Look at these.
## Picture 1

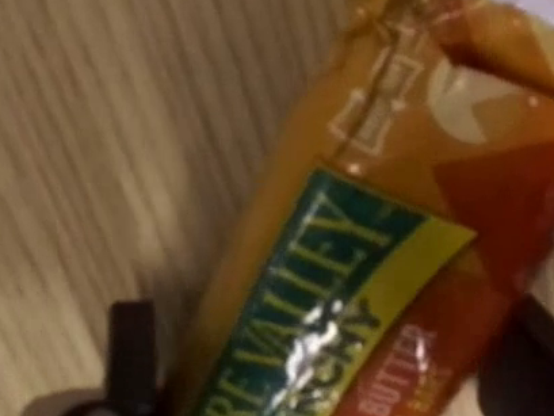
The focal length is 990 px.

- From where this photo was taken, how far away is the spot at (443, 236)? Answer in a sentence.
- The depth of the spot at (443, 236) is 5.6 inches.
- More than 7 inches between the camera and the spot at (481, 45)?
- No.
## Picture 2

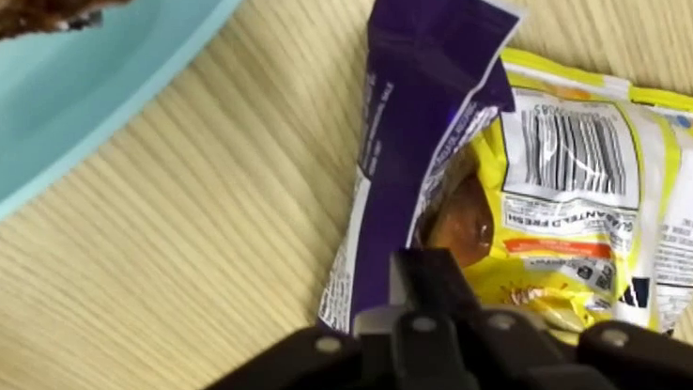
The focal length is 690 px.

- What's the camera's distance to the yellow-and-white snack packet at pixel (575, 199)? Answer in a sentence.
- The yellow-and-white snack packet at pixel (575, 199) appears at a camera distance of 7.8 inches.
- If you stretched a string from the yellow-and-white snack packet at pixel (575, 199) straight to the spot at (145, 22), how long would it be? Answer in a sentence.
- The segment joining the yellow-and-white snack packet at pixel (575, 199) and the spot at (145, 22) has a length of 4.9 inches.
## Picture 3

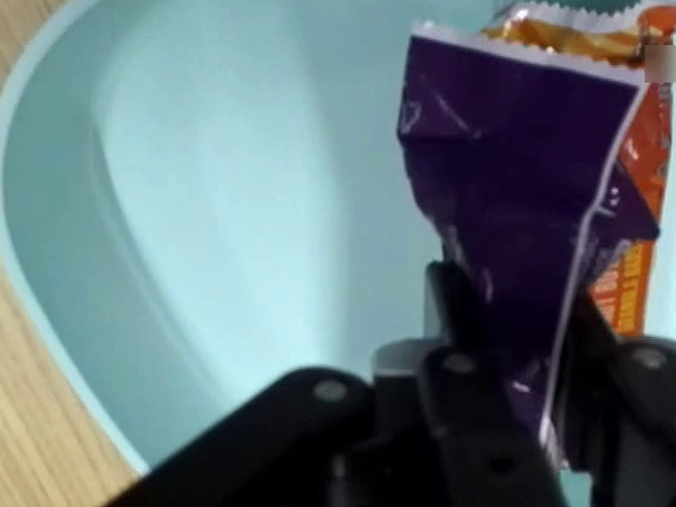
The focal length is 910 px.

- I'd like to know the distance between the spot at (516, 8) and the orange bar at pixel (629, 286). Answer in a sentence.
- Taking depth into account, the spot at (516, 8) and the orange bar at pixel (629, 286) are 2.7 inches apart.
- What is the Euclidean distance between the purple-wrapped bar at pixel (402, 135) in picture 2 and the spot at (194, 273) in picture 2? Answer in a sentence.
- The purple-wrapped bar at pixel (402, 135) in picture 2 and the spot at (194, 273) in picture 2 are 3.6 inches apart.
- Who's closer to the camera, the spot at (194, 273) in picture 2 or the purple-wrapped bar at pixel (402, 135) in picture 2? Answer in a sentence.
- Of the spot at (194, 273) in picture 2 and the purple-wrapped bar at pixel (402, 135) in picture 2, the camera is closer to the purple-wrapped bar at pixel (402, 135) in picture 2.
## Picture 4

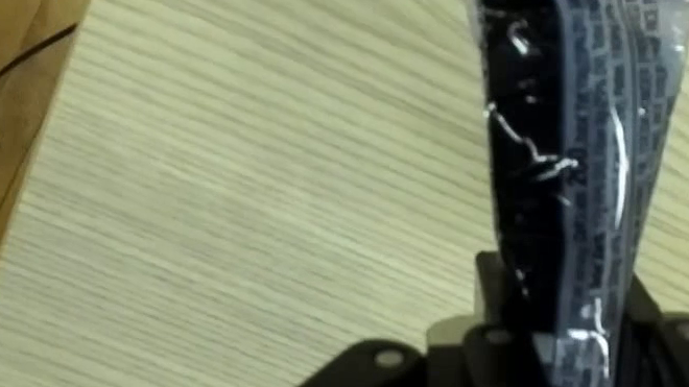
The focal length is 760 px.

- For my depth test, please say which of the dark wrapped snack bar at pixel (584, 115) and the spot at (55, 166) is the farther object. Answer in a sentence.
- As for the dark wrapped snack bar at pixel (584, 115) and the spot at (55, 166), the farther away is the spot at (55, 166).
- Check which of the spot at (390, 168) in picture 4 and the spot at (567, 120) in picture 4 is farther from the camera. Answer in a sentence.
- Out of the spot at (390, 168) in picture 4 and the spot at (567, 120) in picture 4, the one further from the camera is the spot at (390, 168) in picture 4.
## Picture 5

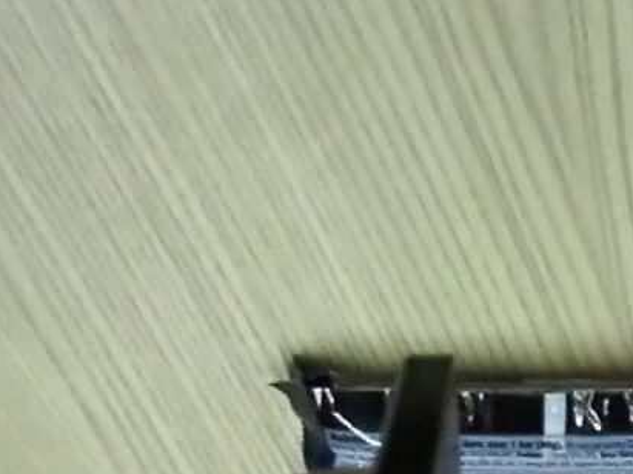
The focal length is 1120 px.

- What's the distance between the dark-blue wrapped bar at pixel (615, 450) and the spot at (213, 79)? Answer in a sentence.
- As the crow flies, the dark-blue wrapped bar at pixel (615, 450) to the spot at (213, 79) is 6.1 inches.
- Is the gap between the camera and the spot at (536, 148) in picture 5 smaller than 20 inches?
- Yes.
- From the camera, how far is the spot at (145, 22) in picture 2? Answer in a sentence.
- The spot at (145, 22) in picture 2 has a depth from the camera of 6.5 inches.
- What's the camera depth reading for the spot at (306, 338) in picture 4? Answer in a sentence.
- The depth of the spot at (306, 338) in picture 4 is 11.0 inches.
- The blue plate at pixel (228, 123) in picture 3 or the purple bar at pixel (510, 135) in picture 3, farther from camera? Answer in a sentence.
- Seen from the camera, of the blue plate at pixel (228, 123) in picture 3 and the purple bar at pixel (510, 135) in picture 3 the further one is the blue plate.
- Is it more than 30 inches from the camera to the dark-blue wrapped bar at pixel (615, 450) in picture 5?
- No.
